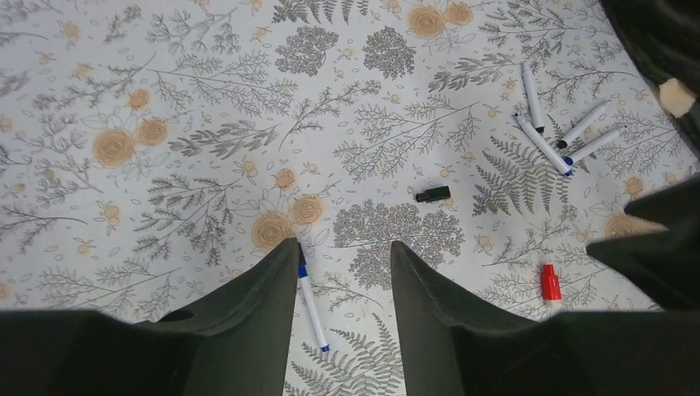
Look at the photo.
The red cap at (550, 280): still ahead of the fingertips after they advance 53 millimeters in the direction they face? yes
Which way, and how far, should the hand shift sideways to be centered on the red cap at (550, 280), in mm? right: 198 millimeters
